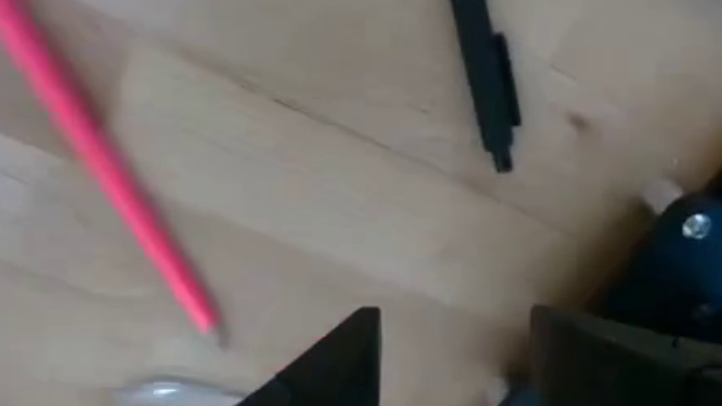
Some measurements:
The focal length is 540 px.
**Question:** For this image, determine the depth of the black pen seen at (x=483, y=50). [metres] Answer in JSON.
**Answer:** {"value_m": 0.154}

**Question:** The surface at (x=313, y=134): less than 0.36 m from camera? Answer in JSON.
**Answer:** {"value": true}

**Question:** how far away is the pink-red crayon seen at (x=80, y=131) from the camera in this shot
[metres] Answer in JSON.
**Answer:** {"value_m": 0.166}

